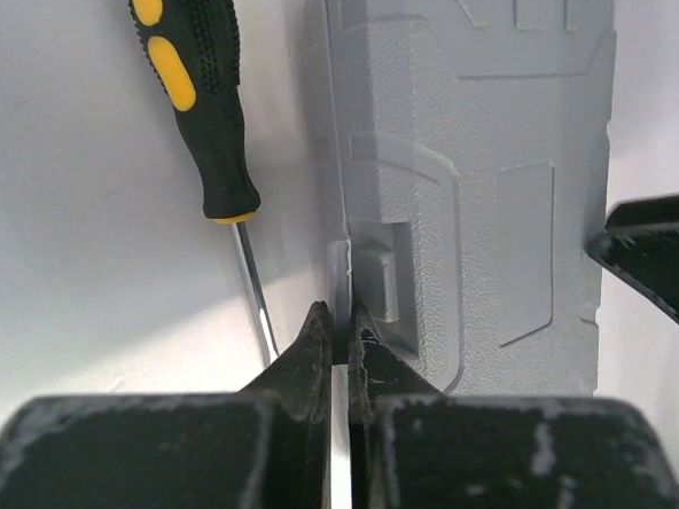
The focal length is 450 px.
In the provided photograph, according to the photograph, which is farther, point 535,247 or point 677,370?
point 677,370

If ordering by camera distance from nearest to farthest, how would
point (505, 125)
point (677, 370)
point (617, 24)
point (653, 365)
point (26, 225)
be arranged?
point (26, 225)
point (505, 125)
point (617, 24)
point (653, 365)
point (677, 370)

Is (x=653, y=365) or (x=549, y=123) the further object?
(x=653, y=365)

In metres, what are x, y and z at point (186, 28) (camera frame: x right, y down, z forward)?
(-0.038, -0.056, 0.111)

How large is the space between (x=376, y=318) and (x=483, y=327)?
0.041 metres

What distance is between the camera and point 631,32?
252mm

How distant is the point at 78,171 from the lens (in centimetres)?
12.6

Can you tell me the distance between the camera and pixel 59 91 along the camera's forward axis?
0.120 m

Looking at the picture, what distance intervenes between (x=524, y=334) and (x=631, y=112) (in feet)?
0.620

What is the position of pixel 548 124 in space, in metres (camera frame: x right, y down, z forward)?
(0.073, -0.045, 0.153)

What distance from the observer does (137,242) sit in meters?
0.137

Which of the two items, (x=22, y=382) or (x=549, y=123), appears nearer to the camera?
(x=22, y=382)

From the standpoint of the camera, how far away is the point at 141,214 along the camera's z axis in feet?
0.447

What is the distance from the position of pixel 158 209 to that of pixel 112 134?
2.4 centimetres

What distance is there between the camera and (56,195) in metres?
0.124

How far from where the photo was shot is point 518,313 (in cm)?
16.1

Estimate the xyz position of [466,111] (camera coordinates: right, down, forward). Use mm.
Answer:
(38, -43, 134)

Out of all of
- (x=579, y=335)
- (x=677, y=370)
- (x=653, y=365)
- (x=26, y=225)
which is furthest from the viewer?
(x=677, y=370)

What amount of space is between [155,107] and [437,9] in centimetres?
8.6

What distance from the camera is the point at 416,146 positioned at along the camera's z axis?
5.07 inches

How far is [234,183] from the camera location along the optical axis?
0.134 metres

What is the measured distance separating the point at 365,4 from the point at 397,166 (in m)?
0.043

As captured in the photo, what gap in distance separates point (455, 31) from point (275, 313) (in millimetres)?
110
